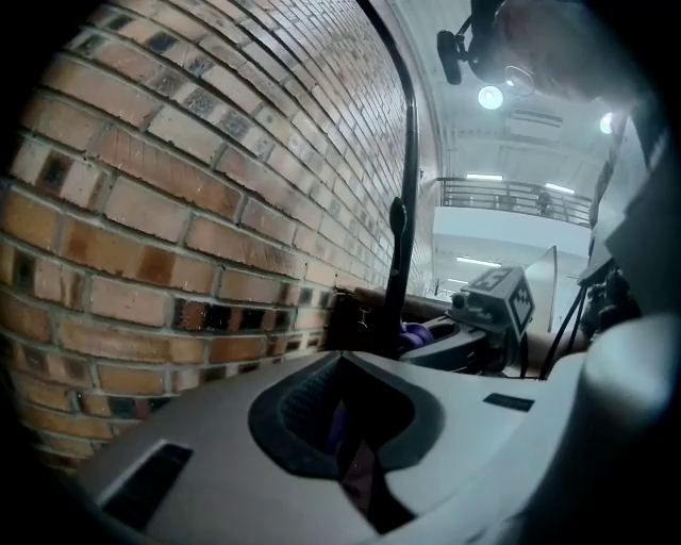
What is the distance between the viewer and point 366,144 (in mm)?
503

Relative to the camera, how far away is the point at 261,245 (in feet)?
0.893

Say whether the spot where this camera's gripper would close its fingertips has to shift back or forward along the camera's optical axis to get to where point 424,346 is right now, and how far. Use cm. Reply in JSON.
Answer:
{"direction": "forward", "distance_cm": 4.7}

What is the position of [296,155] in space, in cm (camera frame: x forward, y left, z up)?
(29.1, 9.5, 24.6)

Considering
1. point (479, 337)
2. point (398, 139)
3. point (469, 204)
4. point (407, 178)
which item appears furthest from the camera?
point (469, 204)

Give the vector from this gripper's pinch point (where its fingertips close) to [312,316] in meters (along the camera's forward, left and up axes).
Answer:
(0.309, 0.085, -0.067)

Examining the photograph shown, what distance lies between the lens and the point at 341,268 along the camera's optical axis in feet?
1.620

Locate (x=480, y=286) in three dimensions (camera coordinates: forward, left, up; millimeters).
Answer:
(179, -191, -21)

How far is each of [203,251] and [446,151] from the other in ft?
18.827

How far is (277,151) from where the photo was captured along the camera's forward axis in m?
0.254

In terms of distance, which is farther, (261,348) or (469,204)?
(469,204)

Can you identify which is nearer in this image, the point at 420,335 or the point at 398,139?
the point at 420,335

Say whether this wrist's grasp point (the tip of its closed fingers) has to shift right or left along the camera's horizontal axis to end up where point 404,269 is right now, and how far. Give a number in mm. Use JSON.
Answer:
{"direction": "right", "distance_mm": 70}

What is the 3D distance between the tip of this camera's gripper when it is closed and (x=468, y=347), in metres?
0.133

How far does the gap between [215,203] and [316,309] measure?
1.096ft

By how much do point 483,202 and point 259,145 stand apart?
444.5 centimetres

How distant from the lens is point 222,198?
0.202 meters

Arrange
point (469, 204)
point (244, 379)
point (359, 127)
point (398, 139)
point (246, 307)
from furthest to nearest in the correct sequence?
point (469, 204) → point (398, 139) → point (359, 127) → point (246, 307) → point (244, 379)

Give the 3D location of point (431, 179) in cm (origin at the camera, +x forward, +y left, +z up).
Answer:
(221.0, -147.2, 151.2)

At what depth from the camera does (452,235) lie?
283.7 centimetres

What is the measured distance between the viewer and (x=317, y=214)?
0.376 m

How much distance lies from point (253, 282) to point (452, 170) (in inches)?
225.05

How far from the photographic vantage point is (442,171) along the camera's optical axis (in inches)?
132.29

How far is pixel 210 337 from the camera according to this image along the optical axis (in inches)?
8.40

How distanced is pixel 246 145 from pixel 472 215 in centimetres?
385.9

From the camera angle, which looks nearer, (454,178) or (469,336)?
(469,336)

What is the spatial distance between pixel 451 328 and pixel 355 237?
0.414m
